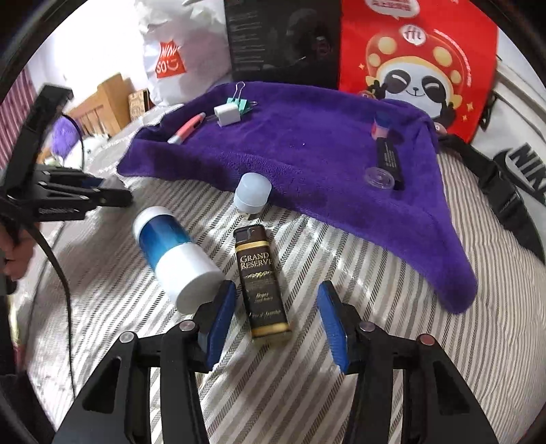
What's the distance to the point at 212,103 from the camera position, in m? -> roughly 0.283 metres
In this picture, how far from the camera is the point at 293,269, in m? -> roughly 0.134 metres
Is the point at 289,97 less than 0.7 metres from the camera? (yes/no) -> yes
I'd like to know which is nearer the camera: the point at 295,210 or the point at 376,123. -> the point at 295,210
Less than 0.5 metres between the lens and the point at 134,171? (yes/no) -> yes
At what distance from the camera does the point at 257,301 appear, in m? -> roughly 0.114 metres
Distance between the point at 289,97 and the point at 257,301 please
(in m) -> roughly 0.290 metres
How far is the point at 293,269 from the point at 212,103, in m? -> roughly 0.298 metres
